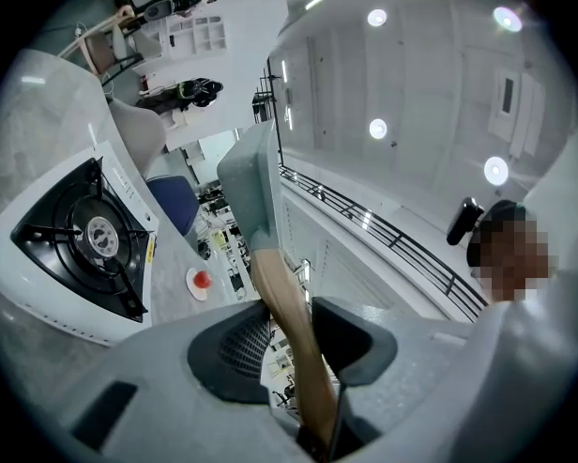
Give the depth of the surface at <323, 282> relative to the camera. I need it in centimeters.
Close to 401.1 centimeters.
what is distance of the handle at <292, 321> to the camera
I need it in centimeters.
I'd estimate 19.5 centimeters.
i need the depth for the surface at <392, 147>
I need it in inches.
Close to 135.9 inches.
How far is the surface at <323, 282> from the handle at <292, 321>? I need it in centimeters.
I get 418.0 centimeters.
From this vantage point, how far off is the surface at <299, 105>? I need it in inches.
Roughly 225.8 inches.
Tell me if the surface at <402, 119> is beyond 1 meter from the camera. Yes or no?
Yes
